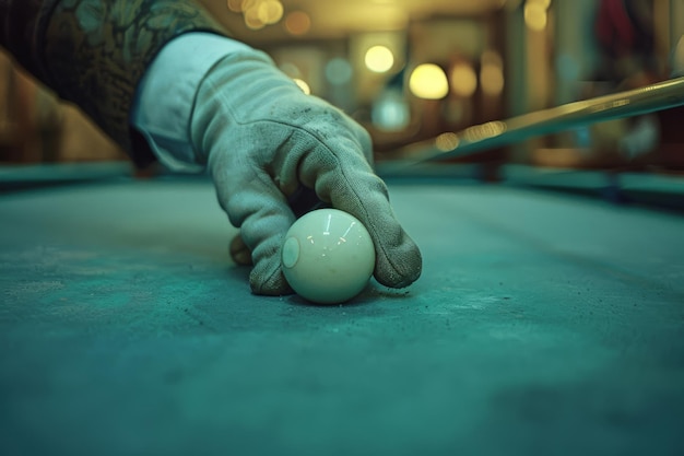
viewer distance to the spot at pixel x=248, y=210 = 24.2 in
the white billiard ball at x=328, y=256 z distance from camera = 21.7 in
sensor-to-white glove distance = 24.3 in
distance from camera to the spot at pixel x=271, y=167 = 24.7 in
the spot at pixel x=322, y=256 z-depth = 21.7 in
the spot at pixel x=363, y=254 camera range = 22.2 in
